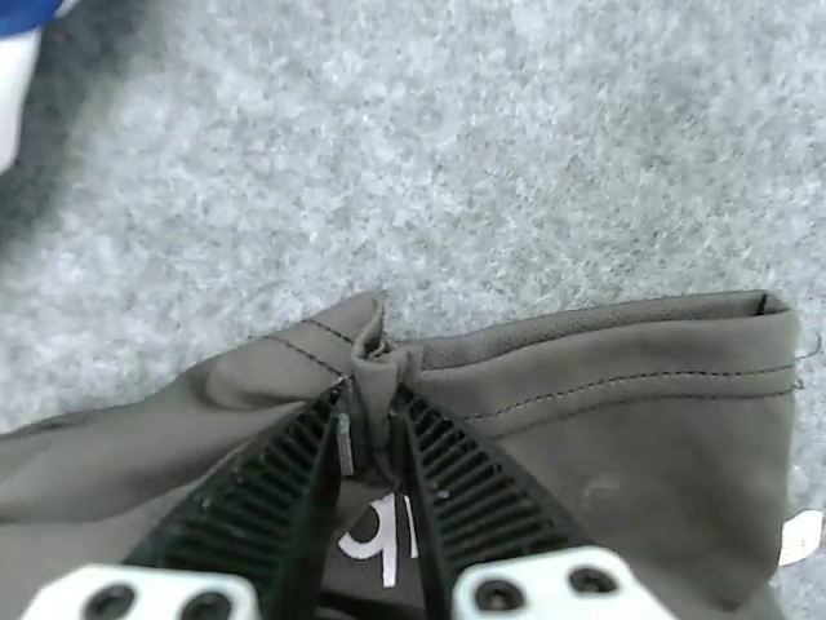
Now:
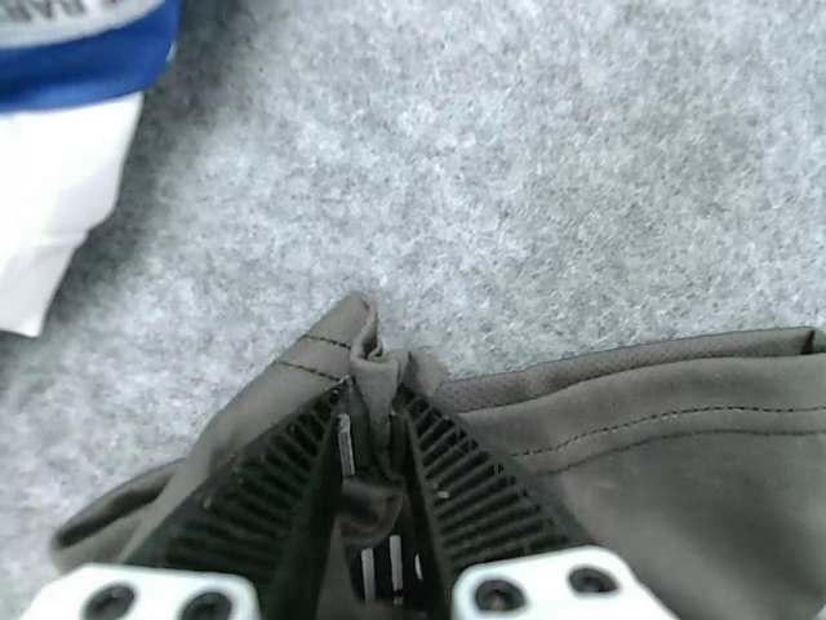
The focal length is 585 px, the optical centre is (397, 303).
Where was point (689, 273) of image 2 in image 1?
[634, 228]
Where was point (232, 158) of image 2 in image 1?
[149, 108]
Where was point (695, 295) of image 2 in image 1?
[640, 251]
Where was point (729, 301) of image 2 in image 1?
[676, 257]
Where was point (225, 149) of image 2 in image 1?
[140, 99]
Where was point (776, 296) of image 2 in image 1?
[725, 252]
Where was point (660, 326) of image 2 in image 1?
[605, 283]
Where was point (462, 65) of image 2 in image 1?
[388, 10]
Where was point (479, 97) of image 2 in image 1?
[407, 44]
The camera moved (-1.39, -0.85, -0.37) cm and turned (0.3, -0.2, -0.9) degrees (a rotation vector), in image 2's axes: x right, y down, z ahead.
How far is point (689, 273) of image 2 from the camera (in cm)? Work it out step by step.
In image 1: (634, 228)
Lens distortion: small
Corrected for the turn = (634, 228) rotated by (-0.3, 0.2, 0.9) degrees = (637, 235)
Shift in x = 637 − 689 = -52 px
Pixels from centre = 637 − 397 = 240 px
Depth = (focal length × move right − pixels from centre × move ahead) ÷ shift = (585 × (-1.39) − 240 × (-0.37)) ÷ (-52) = (-813.15 − (-88.8)) ÷ (-52) = -724.35 ÷ (-52) = 13.9 cm
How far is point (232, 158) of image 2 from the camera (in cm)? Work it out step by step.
In image 1: (149, 108)
Lens distortion: small
Corrected for the turn = (149, 108) rotated by (-0.3, 0.2, 0.9) degrees = (155, 108)
Shift in x = 155 − 232 = -77 px
Pixels from centre = 155 − 397 = -242 px
Depth = (focal length × move right − pixels from centre × move ahead) ÷ shift = (585 × (-1.39) − (-242) × (-0.37)) ÷ (-77) = (-813.15 − 89.54) ÷ (-77) = -902.69 ÷ (-77) = 11.7 cm
